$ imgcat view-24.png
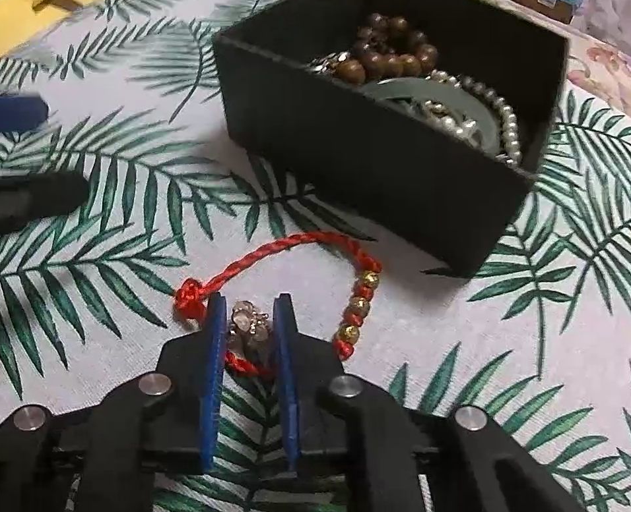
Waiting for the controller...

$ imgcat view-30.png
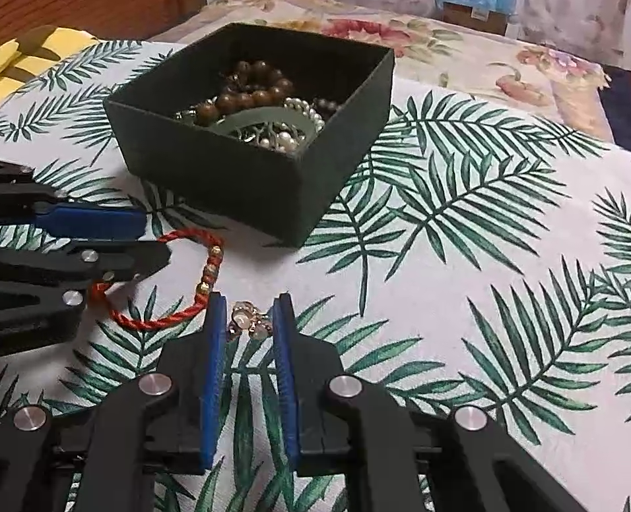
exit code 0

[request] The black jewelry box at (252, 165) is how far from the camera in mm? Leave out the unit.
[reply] 172
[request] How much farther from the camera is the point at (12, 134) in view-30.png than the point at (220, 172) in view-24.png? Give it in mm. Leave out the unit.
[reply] 102
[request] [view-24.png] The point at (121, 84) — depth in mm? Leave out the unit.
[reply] 212
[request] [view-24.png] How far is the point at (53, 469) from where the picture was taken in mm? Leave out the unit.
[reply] 58
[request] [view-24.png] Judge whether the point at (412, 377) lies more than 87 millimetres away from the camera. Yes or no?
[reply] Yes
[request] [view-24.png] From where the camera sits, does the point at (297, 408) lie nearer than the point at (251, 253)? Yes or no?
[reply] Yes
